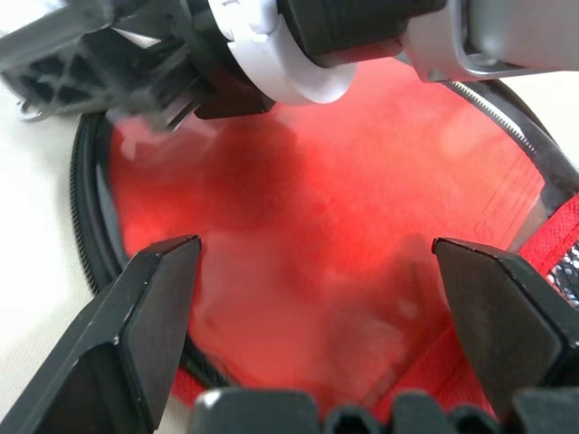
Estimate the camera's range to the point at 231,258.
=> 10.8 centimetres
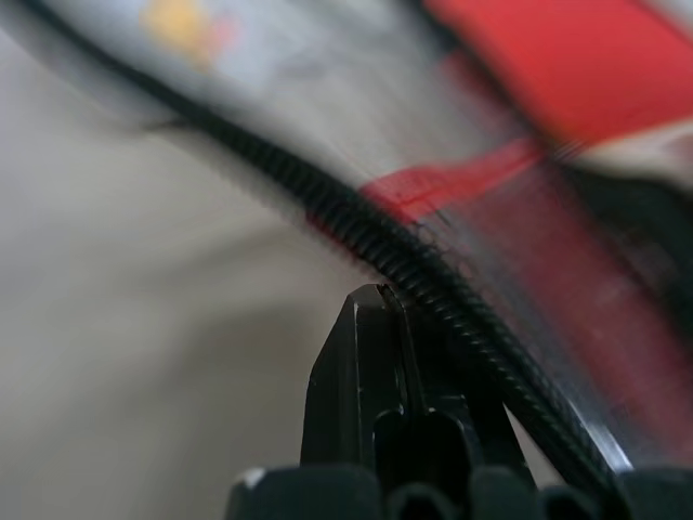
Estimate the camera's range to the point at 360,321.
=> 7.2 centimetres
